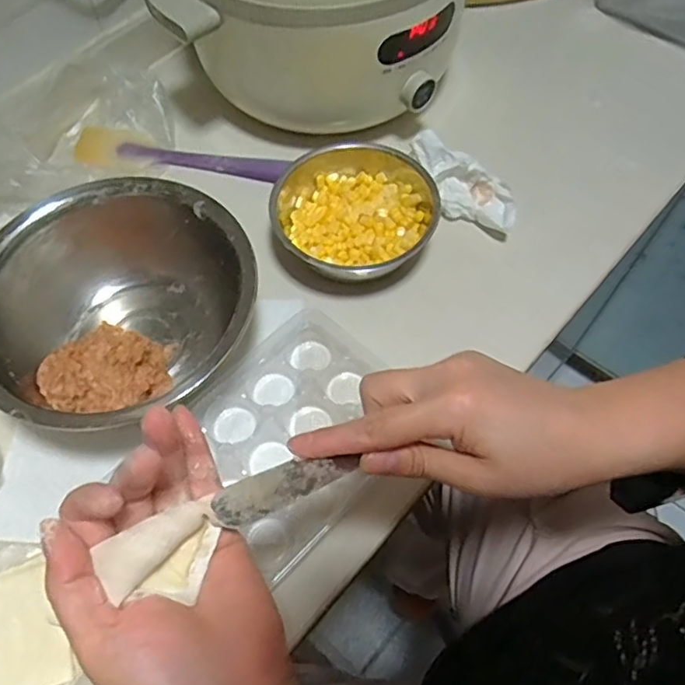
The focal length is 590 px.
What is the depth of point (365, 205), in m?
0.496
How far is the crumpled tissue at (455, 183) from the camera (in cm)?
53.5
